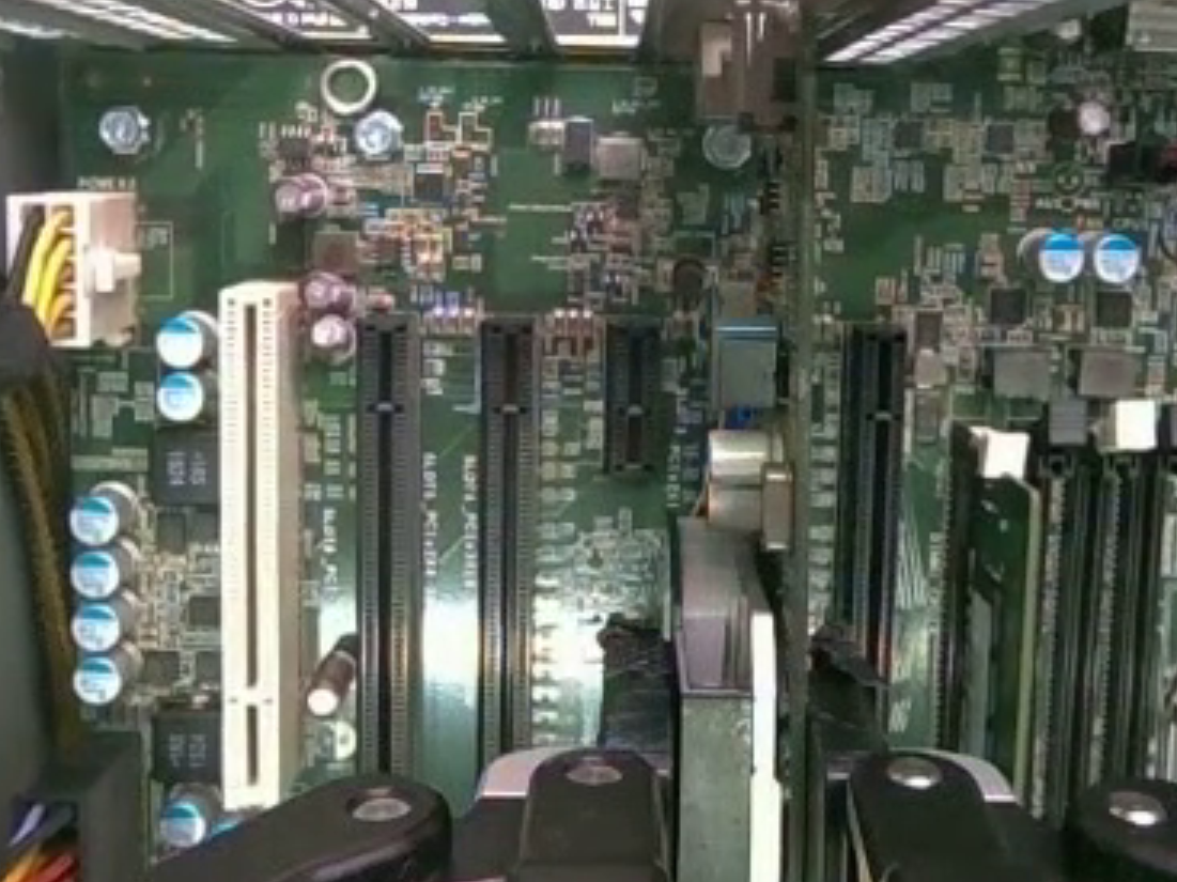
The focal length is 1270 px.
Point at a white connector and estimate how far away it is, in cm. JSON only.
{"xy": [91, 274], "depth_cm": 19.1}
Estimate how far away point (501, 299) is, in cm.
21.4
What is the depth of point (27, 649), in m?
0.210
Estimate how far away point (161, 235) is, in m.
0.210
